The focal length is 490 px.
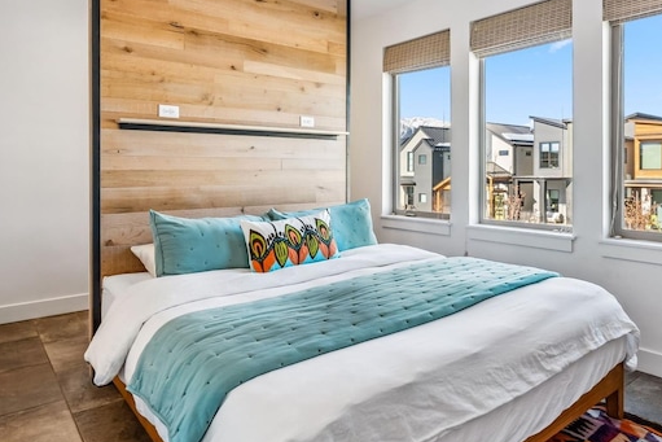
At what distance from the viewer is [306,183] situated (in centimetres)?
367

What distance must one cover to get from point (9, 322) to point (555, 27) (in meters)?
4.56

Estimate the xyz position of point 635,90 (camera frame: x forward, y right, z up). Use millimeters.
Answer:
(2905, 1839, 790)

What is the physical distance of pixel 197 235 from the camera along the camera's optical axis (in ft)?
8.80

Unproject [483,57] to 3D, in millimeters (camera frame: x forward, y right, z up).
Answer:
(3742, 1177, 1256)

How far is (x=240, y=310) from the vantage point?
77.7 inches

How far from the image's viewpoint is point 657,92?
2.83m

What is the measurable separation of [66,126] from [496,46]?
3.45 metres

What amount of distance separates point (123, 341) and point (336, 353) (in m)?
1.04

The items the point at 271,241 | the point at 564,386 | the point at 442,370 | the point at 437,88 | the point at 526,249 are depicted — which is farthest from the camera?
the point at 437,88

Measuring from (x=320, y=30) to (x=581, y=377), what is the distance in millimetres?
2908

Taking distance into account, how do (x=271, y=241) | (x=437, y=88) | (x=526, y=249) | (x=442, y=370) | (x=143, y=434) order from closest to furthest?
(x=442, y=370) < (x=143, y=434) < (x=271, y=241) < (x=526, y=249) < (x=437, y=88)

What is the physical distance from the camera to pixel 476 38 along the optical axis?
3655 mm

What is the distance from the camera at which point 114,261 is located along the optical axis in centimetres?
290

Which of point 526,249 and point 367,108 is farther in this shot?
point 367,108

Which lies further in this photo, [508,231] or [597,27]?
[508,231]

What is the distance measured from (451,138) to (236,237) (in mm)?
1999

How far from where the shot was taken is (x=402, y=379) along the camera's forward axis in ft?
4.68

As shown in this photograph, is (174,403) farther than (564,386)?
No

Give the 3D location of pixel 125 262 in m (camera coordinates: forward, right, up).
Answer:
(2.93, -1.20, -0.24)

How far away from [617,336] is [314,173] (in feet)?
7.47

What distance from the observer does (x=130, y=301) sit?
90.7 inches

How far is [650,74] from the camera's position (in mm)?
2841
